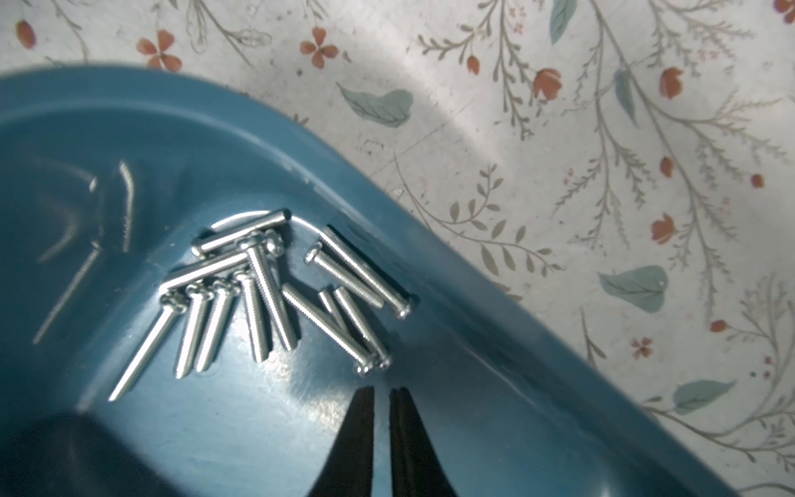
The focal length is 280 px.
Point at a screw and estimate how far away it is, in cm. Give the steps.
Location: (172, 302)
Opposite edges: (119, 379), (179, 295)
Size in the image = √((179 − 119)² + (379 − 295)²) = 103 px
Actual size ≈ 3.8 cm
Depth = focal length × actual size / size in the image = 280 × 3.8 / 103 = 10.3 cm
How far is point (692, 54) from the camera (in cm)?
11.4
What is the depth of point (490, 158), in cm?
11.1
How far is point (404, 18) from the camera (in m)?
0.10
